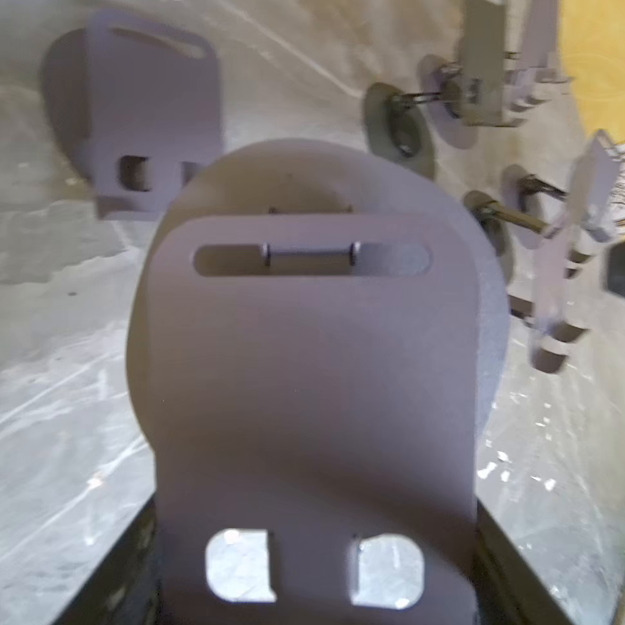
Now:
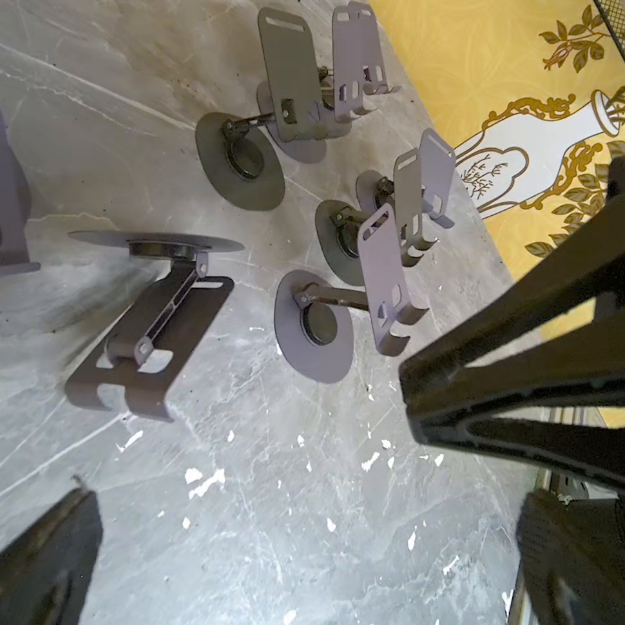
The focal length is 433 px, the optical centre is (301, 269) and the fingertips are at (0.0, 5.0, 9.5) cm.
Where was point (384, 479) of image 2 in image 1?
[497, 491]
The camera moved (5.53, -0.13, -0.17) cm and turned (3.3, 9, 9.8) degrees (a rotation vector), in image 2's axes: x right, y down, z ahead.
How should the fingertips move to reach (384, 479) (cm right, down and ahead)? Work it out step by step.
Match in image 1: (497, 491)
Lens distortion: small
With the camera's turn undone = (497, 491) rotated by (-3.3, -9, -9.8) degrees = (459, 478)
Parallax in x = 459 − 384 = 75 px
Pixels from centre = 459 − 301 = 158 px
Depth = (focal length × move right − pixels from centre × move ahead) ÷ parallax = (433 × 5.53 − 158 × (-0.17)) ÷ 75 = (2394.49 − (-26.86)) ÷ 75 = 2421.35 ÷ 75 = 32.3 cm
Right of the camera ≈ 6.2 cm
Down from the camera ≈ 14.6 cm
From the fingertips = (right, down, depth) − fingertips = (6.2, 14.6, 32.3) − (0.0, 5.0, 9.5) = (6.2, 9.6, 22.8) cm
Between the fingers? no
